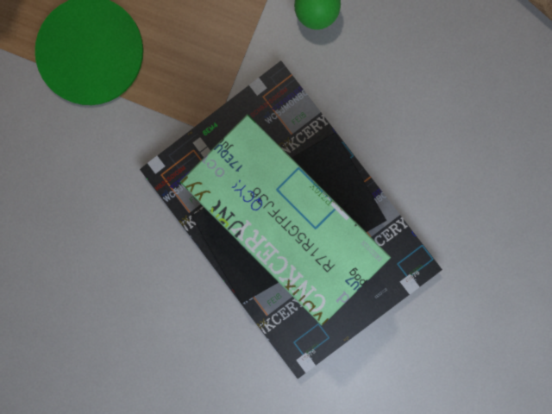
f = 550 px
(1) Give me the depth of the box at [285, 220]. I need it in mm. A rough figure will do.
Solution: 365
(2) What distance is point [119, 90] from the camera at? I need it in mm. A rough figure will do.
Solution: 493
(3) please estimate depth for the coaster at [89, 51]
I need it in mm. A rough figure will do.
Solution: 495
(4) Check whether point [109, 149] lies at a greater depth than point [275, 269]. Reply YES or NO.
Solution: YES
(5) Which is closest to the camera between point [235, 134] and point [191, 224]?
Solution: point [235, 134]
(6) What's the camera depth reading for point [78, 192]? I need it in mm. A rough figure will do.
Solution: 498
